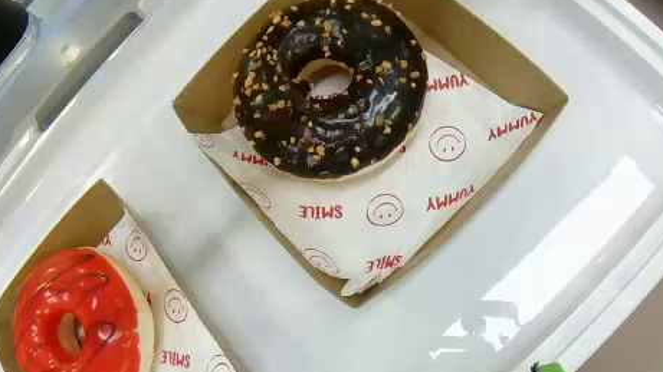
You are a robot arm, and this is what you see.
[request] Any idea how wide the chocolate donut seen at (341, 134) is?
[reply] ~0.089 metres.
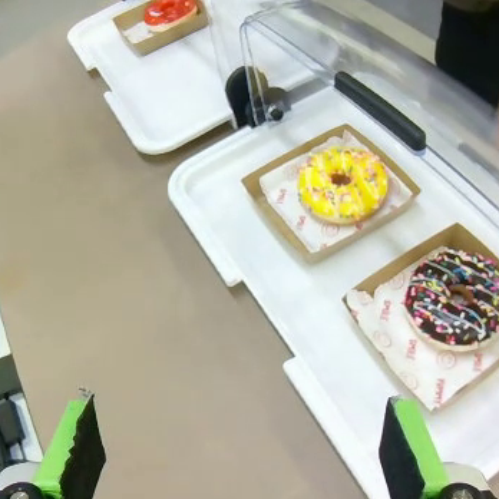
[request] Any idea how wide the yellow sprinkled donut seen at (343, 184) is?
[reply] ~0.092 metres.
